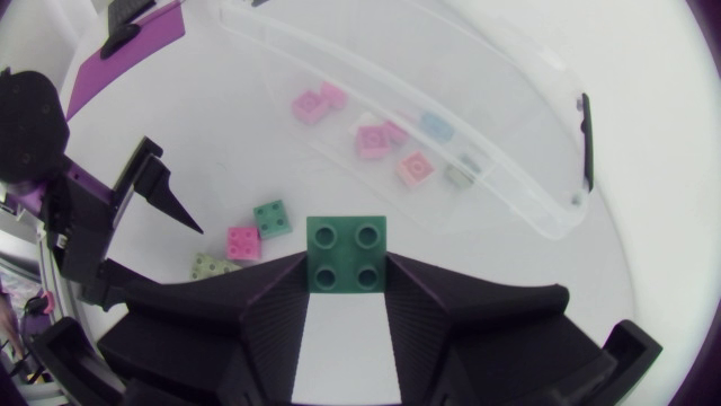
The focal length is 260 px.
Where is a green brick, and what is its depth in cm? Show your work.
Pixel: (346, 238)
Edge pixels: (308, 254), (384, 254)
Size in pixels = 384 − 308 = 76 px
Real size ≈ 2.9 cm
Distance from the camera = focal length × real size ÷ size in pixels = 260 × 2.9 ÷ 76 = 9.9 cm
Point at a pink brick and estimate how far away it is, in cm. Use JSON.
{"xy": [243, 238], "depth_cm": 23.1}
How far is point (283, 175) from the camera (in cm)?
27.8
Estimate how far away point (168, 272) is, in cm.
22.4
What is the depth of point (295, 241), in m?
0.254
